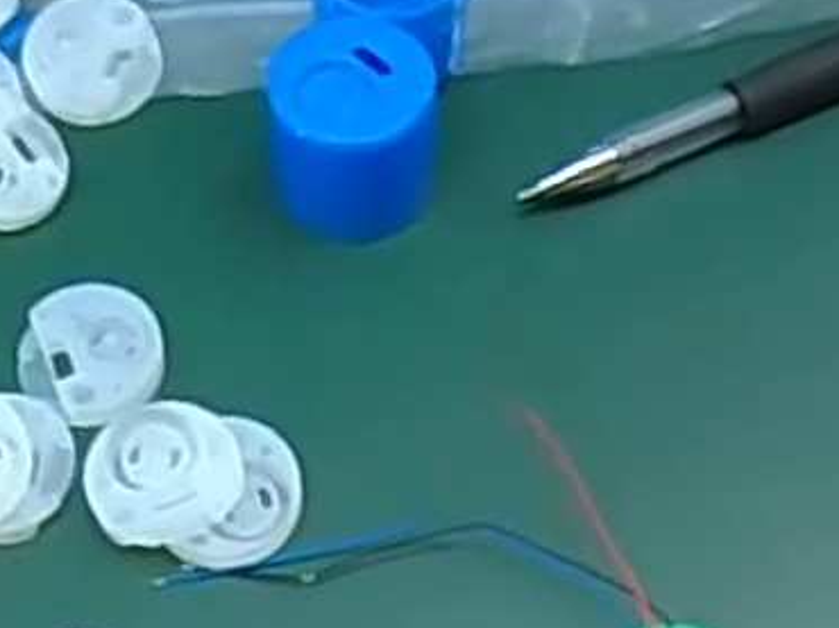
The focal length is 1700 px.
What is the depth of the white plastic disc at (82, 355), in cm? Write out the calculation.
Endpoints: (16, 355), (165, 355)
True size ≈ 2.7 cm
Apparent size = 165 − 16 = 149 px
Depth = focal length × true size ÷ apparent size = 1700 × 2.7 ÷ 149 = 30.8 cm
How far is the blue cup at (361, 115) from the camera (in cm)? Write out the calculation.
Endpoints: (347, 15), (349, 243)
True size ≈ 4.1 cm
Apparent size = √((349 − 347)² + (243 − 15)²) = 228 px
Depth = focal length × true size ÷ apparent size = 1700 × 4.1 ÷ 228 = 30.6 cm
